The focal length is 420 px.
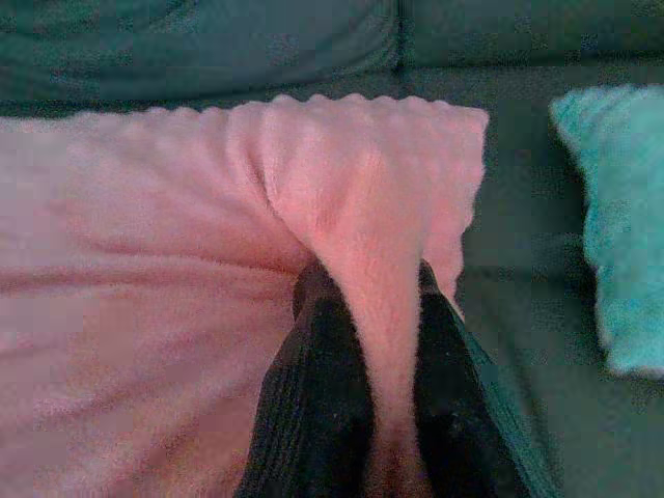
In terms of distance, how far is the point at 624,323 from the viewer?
273 mm

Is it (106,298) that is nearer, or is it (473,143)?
(106,298)

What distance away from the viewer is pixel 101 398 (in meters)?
0.08

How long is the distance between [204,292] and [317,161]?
0.04 m

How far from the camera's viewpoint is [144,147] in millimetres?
126

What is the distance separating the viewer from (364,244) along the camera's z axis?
0.07 m

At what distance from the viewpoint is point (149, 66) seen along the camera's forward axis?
385mm

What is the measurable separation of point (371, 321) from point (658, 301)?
0.900ft

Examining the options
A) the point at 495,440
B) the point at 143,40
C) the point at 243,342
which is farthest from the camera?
the point at 143,40

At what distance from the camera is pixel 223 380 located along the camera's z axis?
82 millimetres

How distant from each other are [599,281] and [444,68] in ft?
0.95

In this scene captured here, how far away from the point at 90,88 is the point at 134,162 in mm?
336

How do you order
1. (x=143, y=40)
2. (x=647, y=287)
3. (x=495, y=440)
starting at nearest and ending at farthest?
(x=495, y=440) → (x=647, y=287) → (x=143, y=40)

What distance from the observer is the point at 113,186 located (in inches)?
4.64

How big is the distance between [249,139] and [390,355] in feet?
0.24

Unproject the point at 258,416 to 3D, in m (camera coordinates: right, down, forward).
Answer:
(-0.011, 0.026, 0.062)

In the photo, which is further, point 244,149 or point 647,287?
point 647,287

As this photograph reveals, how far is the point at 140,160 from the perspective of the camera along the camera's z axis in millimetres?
122

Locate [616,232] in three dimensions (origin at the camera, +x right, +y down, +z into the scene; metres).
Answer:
(0.200, -0.008, 0.292)

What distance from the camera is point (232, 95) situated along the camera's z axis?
0.44 metres

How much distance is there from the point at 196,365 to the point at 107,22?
0.39 m

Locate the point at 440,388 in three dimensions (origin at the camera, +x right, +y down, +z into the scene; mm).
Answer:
(15, 20, 58)
